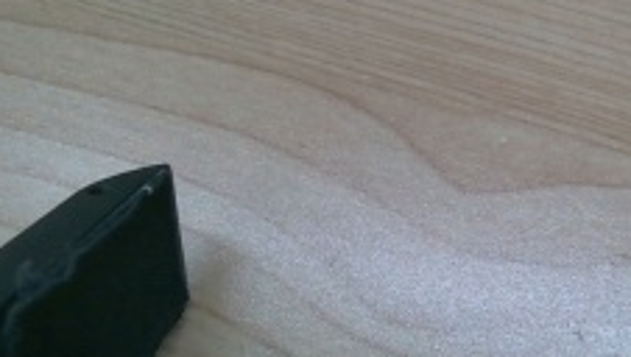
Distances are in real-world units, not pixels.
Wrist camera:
The distance from the spot at (194, 157) to the spot at (596, 246) is 7.2 centimetres.
Along the camera's viewing axis, the spot at (596, 246) is 9.5 centimetres out.
Of the spot at (247, 12) and the spot at (568, 140), the more distant from the viewpoint is the spot at (247, 12).
The depth of the spot at (428, 224) is 10.2 centimetres.
Relative to the camera, the spot at (545, 40) sits at a depth of 11.2 centimetres.
